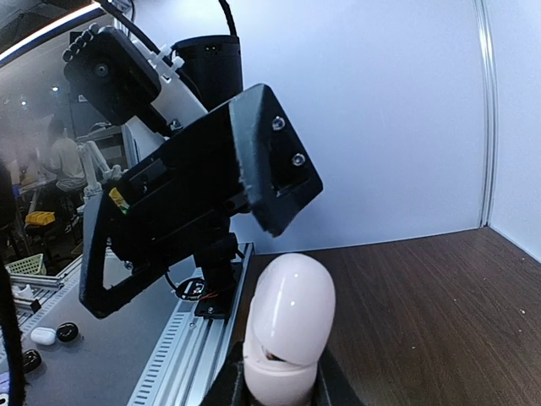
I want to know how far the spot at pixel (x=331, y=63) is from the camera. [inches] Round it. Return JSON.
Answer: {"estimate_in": 25}
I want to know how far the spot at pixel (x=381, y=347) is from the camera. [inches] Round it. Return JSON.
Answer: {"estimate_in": 15}
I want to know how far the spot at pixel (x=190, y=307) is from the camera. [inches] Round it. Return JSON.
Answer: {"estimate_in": 21}
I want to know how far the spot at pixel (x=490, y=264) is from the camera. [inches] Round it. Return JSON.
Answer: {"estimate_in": 20}
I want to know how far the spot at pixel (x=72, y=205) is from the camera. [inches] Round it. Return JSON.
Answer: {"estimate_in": 109}
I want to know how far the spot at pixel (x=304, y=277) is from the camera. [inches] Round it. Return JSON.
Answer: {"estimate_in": 3}
